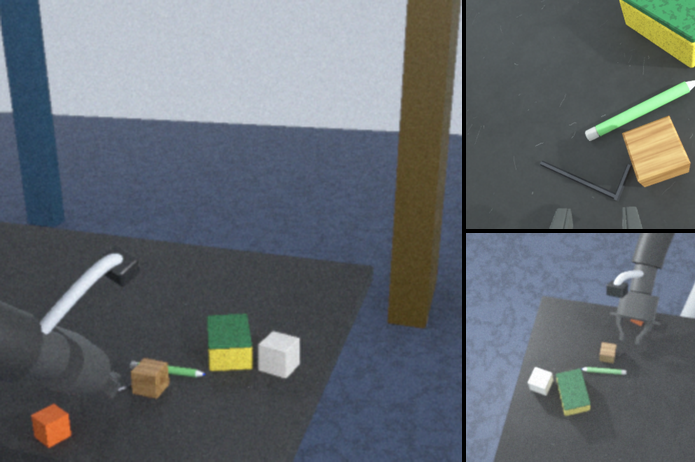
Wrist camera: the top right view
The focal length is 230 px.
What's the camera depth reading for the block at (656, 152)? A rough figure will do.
approximately 14 centimetres
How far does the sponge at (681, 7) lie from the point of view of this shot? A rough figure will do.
approximately 17 centimetres
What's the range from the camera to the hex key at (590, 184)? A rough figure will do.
approximately 18 centimetres
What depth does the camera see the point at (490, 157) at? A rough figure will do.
approximately 23 centimetres
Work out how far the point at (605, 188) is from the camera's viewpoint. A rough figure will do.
approximately 18 centimetres
